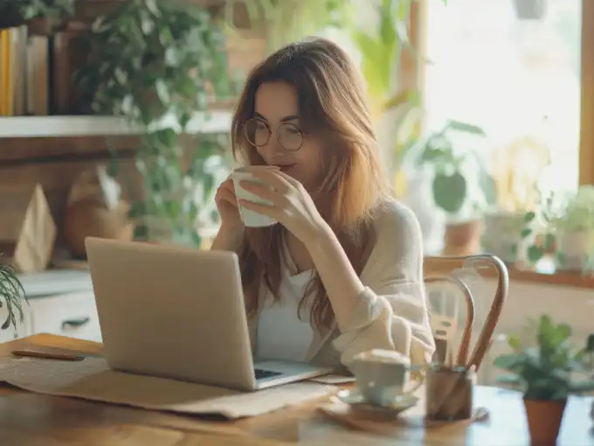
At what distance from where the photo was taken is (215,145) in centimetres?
547

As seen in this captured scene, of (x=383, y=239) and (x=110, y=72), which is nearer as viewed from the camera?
(x=383, y=239)

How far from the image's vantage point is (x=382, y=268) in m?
3.19

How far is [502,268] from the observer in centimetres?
311

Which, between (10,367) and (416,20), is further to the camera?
(416,20)

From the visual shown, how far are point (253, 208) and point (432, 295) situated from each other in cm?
236

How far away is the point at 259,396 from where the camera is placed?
8.68 ft

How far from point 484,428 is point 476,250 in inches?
112

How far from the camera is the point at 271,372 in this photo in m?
2.89

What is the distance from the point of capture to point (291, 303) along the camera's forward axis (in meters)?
3.38

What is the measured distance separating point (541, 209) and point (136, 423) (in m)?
2.81

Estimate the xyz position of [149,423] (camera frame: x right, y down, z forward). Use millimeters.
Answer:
(-222, 303, 2460)

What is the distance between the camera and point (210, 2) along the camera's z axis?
18.6ft

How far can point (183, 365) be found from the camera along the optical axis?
279 cm

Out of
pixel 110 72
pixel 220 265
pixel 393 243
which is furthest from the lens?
pixel 110 72

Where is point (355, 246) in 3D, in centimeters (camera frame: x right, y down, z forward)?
(12, 5, 335)

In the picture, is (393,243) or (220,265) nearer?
(220,265)

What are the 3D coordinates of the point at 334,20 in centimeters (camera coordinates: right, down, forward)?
(13, -69, 555)

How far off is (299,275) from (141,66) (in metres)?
1.88

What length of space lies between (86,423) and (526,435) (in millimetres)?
666

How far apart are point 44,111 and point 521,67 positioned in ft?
5.15

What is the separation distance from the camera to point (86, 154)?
17.8ft

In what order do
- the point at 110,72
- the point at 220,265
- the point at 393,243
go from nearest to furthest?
the point at 220,265 < the point at 393,243 < the point at 110,72
